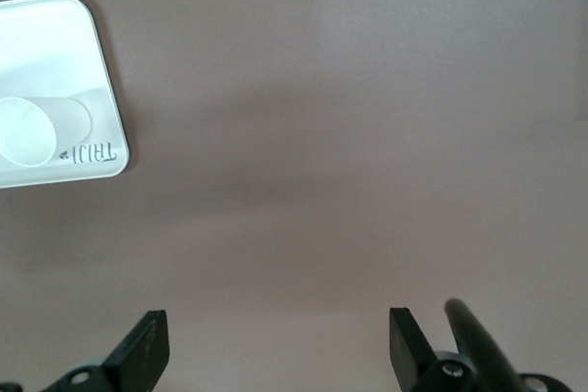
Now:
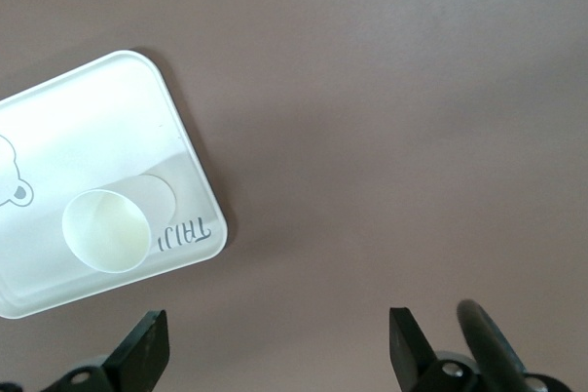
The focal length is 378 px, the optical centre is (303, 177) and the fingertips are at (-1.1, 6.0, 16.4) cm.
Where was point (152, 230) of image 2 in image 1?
[59, 139]
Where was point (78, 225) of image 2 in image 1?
[2, 123]
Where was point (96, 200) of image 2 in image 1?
[22, 107]
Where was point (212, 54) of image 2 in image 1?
[138, 13]
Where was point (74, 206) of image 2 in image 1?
[0, 106]
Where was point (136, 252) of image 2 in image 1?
[45, 154]
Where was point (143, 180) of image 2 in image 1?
[65, 102]
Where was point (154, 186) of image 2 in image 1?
[74, 109]
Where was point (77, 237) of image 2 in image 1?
out of view
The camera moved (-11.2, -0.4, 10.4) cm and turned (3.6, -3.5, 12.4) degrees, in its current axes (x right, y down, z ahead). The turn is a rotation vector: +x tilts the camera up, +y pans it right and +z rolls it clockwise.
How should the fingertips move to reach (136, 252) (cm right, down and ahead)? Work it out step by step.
In image 1: (45, 154)
Lens distortion: small
Without the rotation = (45, 154) rotated by (-3.6, 3.5, -12.4) degrees = (80, 230)
Disparity in x = 80 - 136 = -56 px
Pixels from centre = 80 - 303 = -223 px
Depth = (focal length × move right - pixels from centre × move ahead) / disparity = (378 × (-11.2) - (-223) × 10.4) / (-56) = (-4233.6 - (-2319.2)) / (-56) = -1914.4 / (-56) = 34.2 cm
Right of the camera = (x - centre x) × depth / focal length = (136 - 303) × 34.2 / 378 = -15.1 cm
Down from the camera = (y - centre y) × depth / focal length = (252 - 177) × 34.2 / 378 = 6.8 cm
Offset = (right, down, depth) - fingertips = (-15.1, 6.8, 34.2) - (-1.1, 6.0, 16.4) = (-14.0, 0.8, 17.8) cm
Is that point where the fingertips would close? no
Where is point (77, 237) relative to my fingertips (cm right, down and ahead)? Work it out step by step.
In image 1: out of view, so can't triangulate
Estimated depth ≈ 32.9 cm
Right of the camera ≈ -19.9 cm
Down from the camera ≈ 5.3 cm
Offset = (right, down, depth) - fingertips = (-19.9, 5.3, 32.9) - (-1.1, 6.0, 16.4) = (-18.8, -0.7, 16.5) cm
Is that point where the fingertips would close? no
